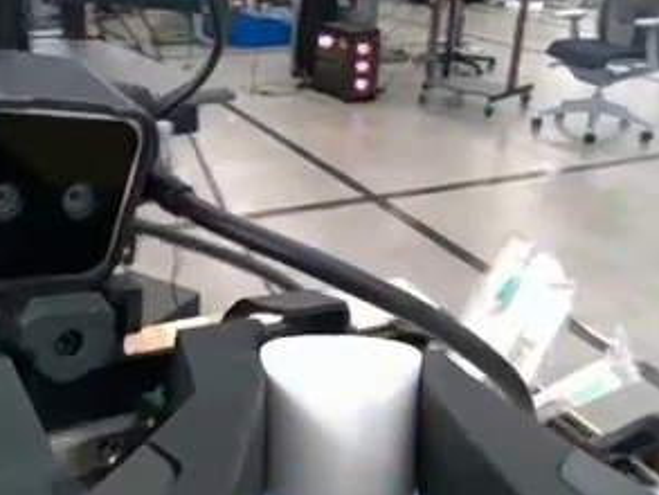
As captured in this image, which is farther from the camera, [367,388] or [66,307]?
[66,307]

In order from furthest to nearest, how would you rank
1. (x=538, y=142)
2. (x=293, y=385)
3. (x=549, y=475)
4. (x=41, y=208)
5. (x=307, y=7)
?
(x=307, y=7)
(x=538, y=142)
(x=41, y=208)
(x=293, y=385)
(x=549, y=475)

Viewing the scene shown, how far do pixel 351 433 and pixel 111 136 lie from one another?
0.330 ft

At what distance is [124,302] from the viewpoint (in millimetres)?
177

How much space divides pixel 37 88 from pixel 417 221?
10.413 feet

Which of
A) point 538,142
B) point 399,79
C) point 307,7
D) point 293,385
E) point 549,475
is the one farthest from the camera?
point 399,79

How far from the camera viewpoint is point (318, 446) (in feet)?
0.291

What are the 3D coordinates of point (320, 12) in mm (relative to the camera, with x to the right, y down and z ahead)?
(-73, -1615, 5063)

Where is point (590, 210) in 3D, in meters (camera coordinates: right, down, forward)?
(1.204, -0.171, 3.513)

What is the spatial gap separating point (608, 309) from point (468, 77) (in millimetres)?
3196

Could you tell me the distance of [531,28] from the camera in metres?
6.139

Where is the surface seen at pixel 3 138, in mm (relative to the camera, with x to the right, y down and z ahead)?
(-67, -22, 144)

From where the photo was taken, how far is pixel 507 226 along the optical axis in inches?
129.62

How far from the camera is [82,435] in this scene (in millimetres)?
160

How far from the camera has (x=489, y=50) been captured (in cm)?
580.5

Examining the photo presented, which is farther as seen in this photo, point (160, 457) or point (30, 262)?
point (30, 262)

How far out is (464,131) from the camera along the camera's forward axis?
4.573 m

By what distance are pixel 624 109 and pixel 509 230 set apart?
2.034 metres

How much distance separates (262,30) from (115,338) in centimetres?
622.1

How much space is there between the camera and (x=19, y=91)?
0.146 meters

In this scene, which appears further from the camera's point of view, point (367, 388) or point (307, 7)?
point (307, 7)

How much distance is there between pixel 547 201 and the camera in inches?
141.93

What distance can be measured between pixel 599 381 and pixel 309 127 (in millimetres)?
4220
